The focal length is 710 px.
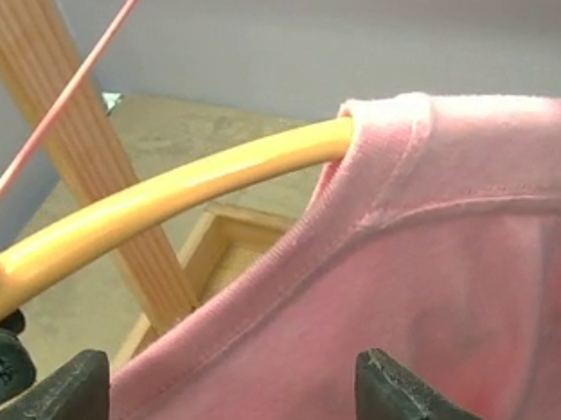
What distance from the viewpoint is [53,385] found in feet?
0.38

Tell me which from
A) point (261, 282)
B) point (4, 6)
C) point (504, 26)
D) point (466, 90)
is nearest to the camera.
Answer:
point (261, 282)

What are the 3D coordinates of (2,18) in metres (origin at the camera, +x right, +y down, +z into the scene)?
(-0.142, -0.098, 0.364)

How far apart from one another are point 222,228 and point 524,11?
317mm

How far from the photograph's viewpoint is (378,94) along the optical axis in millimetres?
739

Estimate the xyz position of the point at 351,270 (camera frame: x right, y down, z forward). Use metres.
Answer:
(0.018, 0.016, 0.182)

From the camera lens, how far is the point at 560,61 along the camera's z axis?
2.062 feet

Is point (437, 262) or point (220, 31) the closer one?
point (437, 262)

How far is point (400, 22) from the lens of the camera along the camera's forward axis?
0.67 meters

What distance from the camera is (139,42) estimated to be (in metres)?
0.83

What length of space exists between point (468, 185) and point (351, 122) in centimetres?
4.0

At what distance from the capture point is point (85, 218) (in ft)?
0.45

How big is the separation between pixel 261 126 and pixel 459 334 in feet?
2.01

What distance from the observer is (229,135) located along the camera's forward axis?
0.81 metres

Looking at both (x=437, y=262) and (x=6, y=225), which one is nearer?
(x=437, y=262)

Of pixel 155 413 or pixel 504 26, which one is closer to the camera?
pixel 155 413

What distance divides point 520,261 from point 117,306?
53.5 cm

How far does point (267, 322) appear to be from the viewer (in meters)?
0.18

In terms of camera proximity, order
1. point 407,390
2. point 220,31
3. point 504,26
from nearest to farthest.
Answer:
point 407,390, point 504,26, point 220,31

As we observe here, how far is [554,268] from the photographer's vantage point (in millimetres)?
212

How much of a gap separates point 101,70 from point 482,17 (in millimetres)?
475

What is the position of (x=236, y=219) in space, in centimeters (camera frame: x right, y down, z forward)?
(-4.2, 1.0, 66.7)

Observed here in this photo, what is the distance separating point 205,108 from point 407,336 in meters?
0.67
